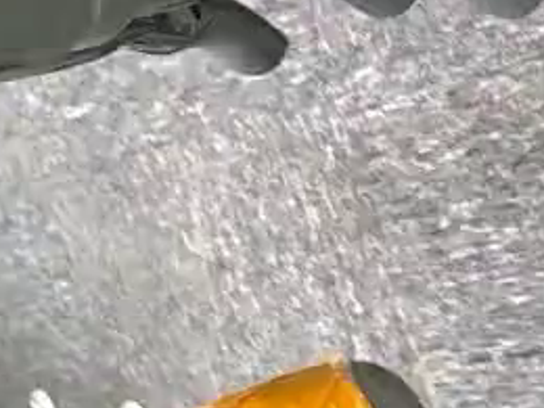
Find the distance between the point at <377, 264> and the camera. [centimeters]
79.8 centimeters

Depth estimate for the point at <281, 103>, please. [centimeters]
82.1 centimeters

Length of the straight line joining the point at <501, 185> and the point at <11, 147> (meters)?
0.616 meters

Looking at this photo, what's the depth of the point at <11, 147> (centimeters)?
108.6 centimeters

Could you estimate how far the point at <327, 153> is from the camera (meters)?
0.803 meters

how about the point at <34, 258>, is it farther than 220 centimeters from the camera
no

